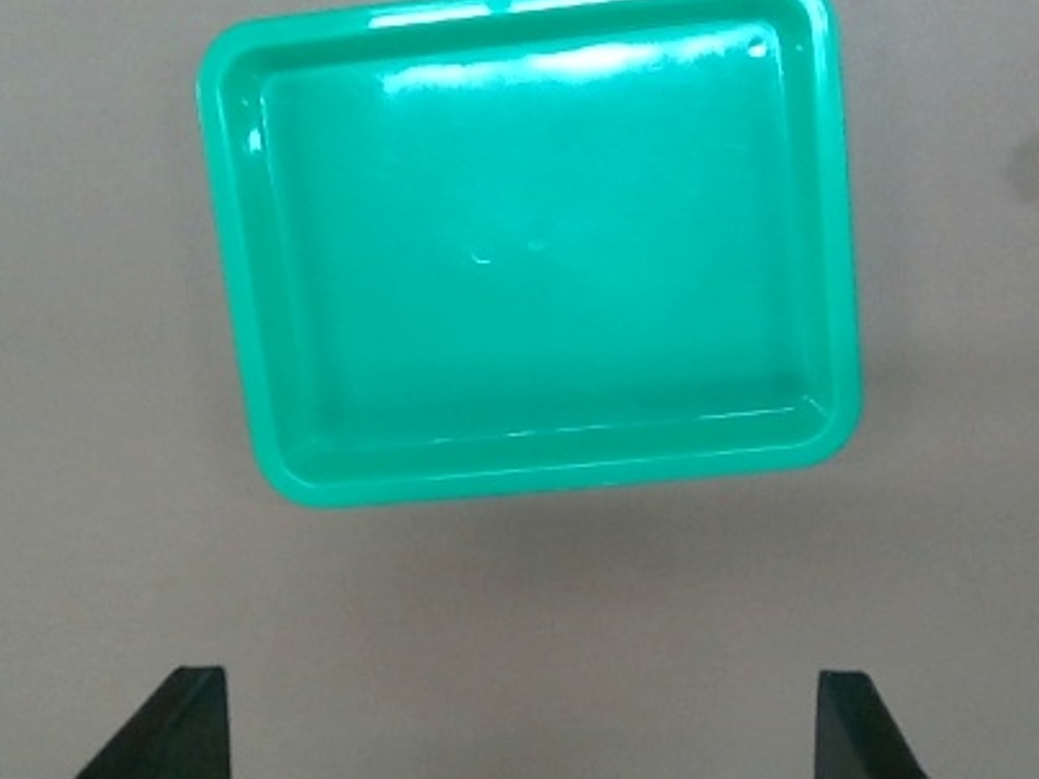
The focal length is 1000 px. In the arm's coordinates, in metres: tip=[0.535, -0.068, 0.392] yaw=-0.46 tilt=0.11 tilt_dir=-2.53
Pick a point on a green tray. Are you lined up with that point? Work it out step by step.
Green tray: pixel (537, 220)
Where the gripper would land: (607, 293)
Error right in the image ≈ -0.039 m
Error up in the image ≈ 0.042 m
Image right, in the arm's axes = (cos(yaw), sin(yaw)) = (cos(-0.46), sin(-0.46)) = (0.896, -0.444)
Image up, in the arm's axes = (-sin(yaw), cos(yaw)) = (0.444, 0.896)
Move = error right · image right + error up · image up = -0.039 · (0.896, -0.444) + 0.042 · (0.444, 0.896) = (-0.016, 0.055) m
Target = tip + move = (0.535, -0.068) + (-0.016, 0.055) = (0.519, -0.013) m
Distance to move = √((-0.016)² + 0.055²) = 0.057 m
Lined up (within 0.02 m)? 0.057 ≥ 0.02, so no
